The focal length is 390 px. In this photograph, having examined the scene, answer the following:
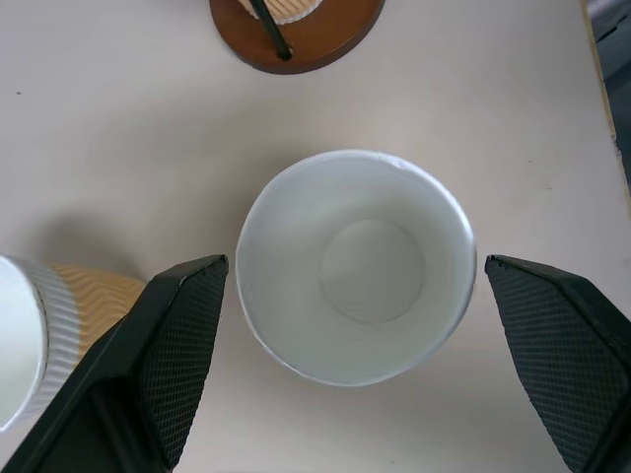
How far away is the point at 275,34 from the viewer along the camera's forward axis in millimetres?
195

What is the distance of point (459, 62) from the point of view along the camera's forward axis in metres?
0.208

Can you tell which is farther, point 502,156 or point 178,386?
point 502,156

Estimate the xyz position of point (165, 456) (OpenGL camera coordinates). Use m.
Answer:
(-0.026, -0.038, -0.066)

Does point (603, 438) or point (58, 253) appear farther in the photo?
point (58, 253)

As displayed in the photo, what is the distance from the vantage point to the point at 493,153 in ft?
0.660

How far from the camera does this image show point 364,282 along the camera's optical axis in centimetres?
20.3

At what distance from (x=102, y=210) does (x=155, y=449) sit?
225 millimetres

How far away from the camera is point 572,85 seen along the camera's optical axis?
19.5 cm

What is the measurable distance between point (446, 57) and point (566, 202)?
99 mm

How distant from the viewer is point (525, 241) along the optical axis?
0.194 meters

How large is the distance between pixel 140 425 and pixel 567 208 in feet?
0.679

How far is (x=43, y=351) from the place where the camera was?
0.476 feet

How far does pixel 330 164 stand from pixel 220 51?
0.526ft

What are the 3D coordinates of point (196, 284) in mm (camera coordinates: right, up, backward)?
(-25, -10, -81)

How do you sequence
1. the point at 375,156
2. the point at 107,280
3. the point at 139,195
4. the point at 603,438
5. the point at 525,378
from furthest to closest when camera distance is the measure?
the point at 139,195 > the point at 107,280 > the point at 375,156 > the point at 525,378 > the point at 603,438

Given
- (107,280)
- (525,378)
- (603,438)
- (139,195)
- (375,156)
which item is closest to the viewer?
(603,438)

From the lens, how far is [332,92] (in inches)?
8.78

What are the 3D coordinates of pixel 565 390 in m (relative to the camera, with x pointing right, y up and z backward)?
(0.047, -0.029, -0.072)

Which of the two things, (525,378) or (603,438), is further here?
(525,378)

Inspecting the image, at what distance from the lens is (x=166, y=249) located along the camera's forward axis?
0.780 ft

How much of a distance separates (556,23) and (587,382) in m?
0.207
